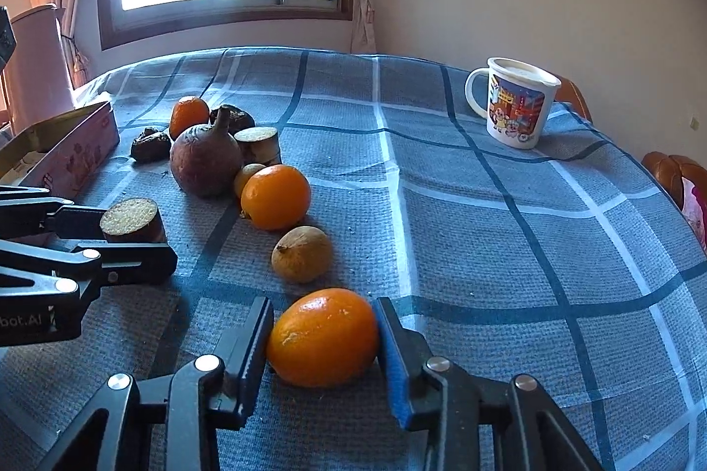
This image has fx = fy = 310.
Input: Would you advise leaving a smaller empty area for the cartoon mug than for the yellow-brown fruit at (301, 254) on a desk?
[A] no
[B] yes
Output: A
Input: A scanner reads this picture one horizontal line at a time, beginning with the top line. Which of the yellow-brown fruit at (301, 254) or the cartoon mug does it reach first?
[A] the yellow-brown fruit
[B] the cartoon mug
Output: B
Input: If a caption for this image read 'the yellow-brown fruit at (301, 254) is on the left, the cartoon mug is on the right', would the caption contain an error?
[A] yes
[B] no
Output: B
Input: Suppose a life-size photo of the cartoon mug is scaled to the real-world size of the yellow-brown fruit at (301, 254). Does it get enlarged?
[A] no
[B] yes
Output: A
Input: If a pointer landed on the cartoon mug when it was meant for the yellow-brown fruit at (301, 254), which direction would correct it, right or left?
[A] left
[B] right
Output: A
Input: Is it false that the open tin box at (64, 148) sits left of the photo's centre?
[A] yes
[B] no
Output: B
